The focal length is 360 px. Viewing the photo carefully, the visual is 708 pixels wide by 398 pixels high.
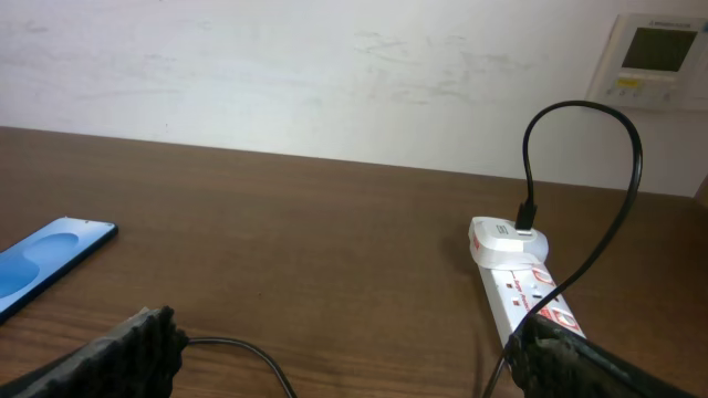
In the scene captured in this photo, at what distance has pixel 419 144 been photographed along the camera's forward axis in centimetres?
60.6

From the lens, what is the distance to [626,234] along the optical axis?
485 mm

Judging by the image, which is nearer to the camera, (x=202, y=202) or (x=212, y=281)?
(x=212, y=281)

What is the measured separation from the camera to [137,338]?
7.7cm

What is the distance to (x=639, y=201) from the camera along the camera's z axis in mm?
578

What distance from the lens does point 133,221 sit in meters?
0.428

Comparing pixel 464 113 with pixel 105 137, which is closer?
pixel 464 113

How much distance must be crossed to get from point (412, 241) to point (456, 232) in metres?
0.066

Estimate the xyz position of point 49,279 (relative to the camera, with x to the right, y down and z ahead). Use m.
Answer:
(-0.277, 0.075, 0.326)

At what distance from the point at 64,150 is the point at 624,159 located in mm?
921

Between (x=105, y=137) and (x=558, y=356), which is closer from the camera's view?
(x=558, y=356)

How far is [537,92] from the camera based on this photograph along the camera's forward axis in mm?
548

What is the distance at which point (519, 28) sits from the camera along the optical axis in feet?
1.663

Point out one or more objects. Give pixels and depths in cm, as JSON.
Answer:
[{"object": "wall thermostat", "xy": [653, 50], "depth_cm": 49.1}, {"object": "strip", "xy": [520, 281], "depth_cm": 34.3}]

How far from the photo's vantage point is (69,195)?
0.466 m

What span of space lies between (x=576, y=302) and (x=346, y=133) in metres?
0.403

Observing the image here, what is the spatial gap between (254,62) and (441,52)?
28.8 centimetres

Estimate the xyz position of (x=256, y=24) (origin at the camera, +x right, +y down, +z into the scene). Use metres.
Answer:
(-0.142, -0.260, 0.537)
